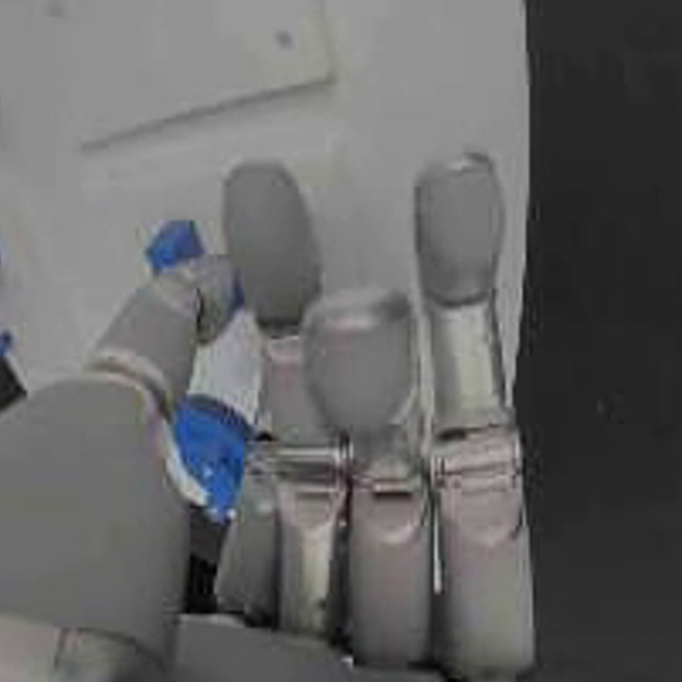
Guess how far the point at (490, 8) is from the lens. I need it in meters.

0.104 m

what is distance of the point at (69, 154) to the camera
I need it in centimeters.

16.3 cm

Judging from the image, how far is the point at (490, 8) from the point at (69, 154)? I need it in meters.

0.162 m

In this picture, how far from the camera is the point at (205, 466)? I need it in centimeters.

23.4 cm

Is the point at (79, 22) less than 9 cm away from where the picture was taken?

no

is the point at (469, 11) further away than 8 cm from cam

yes

